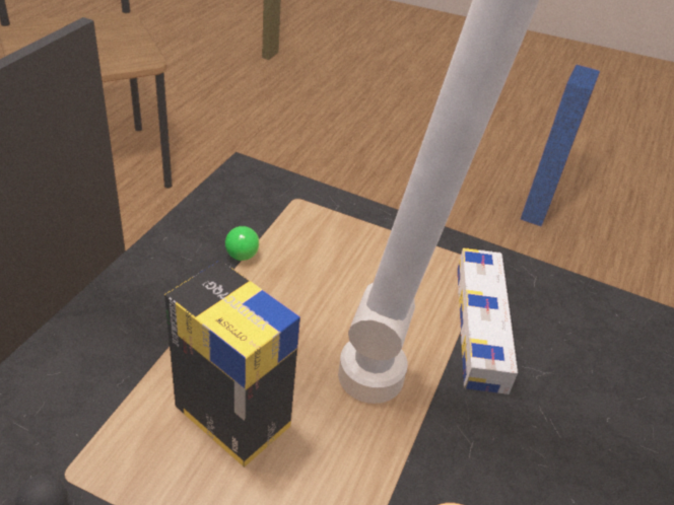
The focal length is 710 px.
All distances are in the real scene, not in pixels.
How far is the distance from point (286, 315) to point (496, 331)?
292mm

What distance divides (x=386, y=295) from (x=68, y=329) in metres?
0.371

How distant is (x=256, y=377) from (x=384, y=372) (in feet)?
0.593

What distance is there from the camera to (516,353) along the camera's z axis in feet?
2.713

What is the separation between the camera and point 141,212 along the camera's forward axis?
231.7 cm

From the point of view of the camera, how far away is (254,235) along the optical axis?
2.890 feet

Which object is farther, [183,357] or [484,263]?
[484,263]

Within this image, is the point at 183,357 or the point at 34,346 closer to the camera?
the point at 183,357

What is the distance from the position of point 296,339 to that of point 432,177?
0.615 ft

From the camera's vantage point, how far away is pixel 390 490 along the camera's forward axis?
0.679 metres

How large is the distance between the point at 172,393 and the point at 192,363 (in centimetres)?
10.9

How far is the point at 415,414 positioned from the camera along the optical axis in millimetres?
748

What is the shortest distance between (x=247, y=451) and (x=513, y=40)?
16.98 inches

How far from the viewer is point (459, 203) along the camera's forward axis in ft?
8.267

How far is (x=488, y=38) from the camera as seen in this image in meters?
0.485

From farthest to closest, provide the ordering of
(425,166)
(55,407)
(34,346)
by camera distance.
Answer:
(34,346), (55,407), (425,166)

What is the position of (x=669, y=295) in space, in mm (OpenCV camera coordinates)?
(1052, 137, 2259)

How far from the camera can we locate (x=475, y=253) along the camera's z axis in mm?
895

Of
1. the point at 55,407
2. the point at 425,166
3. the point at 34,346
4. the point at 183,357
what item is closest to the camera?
the point at 425,166

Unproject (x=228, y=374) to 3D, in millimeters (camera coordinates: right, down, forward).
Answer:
(-93, 105, 608)

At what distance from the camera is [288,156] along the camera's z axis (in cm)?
263.7

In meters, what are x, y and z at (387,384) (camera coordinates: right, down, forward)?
(0.052, 0.137, 0.733)
